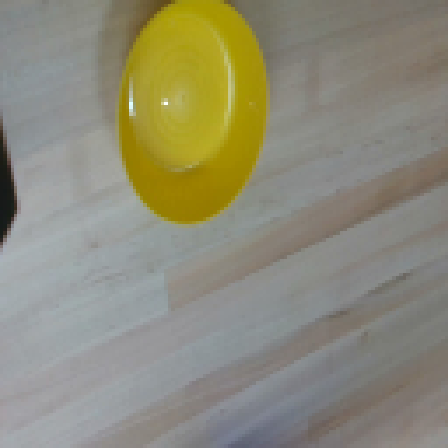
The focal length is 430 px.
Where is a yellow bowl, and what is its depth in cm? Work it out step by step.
Pixel: (194, 110)
Endpoints: (120, 112), (264, 112)
Size in the image = 264 - 120 = 144 px
Actual size ≈ 11.5 cm
Depth = focal length · actual size / size in the image = 430 · 11.5 / 144 = 34.3 cm
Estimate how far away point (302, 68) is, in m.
0.38
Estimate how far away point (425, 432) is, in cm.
62.1
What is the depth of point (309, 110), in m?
0.40
